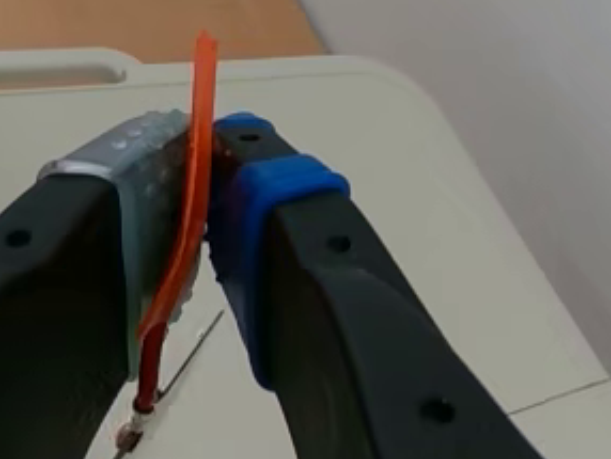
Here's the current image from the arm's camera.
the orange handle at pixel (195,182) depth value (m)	0.119
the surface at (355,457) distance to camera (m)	0.071
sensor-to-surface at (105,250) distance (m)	0.099
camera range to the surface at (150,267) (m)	0.115
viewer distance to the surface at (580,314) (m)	0.706
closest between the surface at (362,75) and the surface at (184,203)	surface at (184,203)
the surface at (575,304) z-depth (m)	0.708
